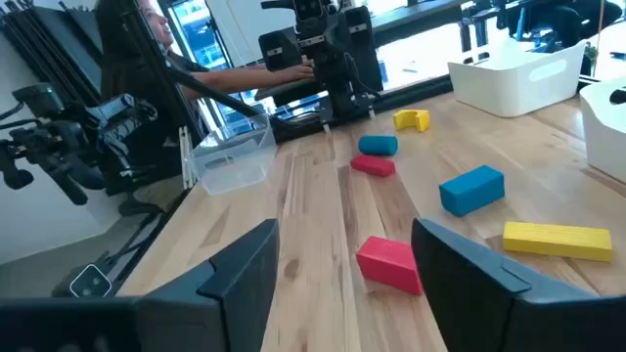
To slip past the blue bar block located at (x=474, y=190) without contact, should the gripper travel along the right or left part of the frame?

Left

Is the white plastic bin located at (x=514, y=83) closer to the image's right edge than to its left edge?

Yes

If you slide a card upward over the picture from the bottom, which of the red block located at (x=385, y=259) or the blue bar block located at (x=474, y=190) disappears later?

The blue bar block

